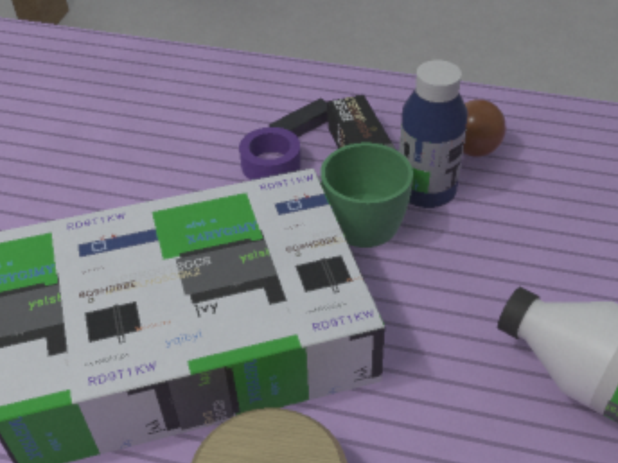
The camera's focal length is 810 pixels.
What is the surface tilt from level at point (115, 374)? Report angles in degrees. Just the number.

0

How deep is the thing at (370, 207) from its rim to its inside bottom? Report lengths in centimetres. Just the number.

4.1

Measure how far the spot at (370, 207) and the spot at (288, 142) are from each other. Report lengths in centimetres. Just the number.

12.7

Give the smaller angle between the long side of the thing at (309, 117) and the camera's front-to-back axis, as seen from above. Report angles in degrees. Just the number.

52

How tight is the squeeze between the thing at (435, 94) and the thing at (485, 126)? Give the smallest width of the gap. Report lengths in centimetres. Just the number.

1.6

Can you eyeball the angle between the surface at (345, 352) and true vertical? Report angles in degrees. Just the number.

0

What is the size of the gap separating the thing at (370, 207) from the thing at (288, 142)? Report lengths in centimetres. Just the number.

4.6

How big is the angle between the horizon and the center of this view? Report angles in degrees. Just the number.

44

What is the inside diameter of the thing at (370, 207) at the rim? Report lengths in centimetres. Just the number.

5.8

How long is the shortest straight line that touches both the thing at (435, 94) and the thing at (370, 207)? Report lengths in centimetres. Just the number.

0.8

